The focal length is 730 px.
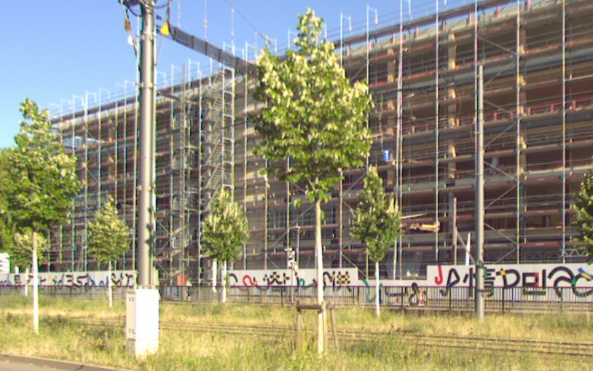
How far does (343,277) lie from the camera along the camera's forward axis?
53402mm

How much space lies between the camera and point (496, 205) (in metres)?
58.3

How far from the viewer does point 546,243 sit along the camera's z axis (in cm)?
4625

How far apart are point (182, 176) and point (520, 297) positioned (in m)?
36.4

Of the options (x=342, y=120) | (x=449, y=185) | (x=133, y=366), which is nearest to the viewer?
(x=133, y=366)

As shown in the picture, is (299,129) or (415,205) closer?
(299,129)

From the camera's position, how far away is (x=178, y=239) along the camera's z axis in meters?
72.5

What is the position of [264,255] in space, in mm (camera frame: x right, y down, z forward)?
(-2774, 5993, 63824)

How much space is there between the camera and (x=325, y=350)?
11.9 metres

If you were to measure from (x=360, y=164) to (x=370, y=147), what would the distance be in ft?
2.08

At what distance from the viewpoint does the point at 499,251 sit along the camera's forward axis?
159 ft

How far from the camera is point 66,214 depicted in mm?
19476

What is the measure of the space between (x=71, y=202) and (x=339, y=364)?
1152cm

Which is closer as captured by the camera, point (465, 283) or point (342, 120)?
point (342, 120)

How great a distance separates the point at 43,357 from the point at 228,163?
5495 cm

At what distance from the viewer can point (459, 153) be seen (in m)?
56.8

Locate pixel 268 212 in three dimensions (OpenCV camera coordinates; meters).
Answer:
(-2.36, 2.31, 63.71)

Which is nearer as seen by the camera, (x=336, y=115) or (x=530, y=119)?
(x=336, y=115)

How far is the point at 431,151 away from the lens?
56.2 m

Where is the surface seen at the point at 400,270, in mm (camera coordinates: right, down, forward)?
(7526, 5947, 51890)

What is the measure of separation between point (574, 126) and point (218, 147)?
32.4 meters

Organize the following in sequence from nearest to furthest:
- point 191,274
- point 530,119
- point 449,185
point 530,119 < point 449,185 < point 191,274

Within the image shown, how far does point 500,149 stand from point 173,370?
47.8 m
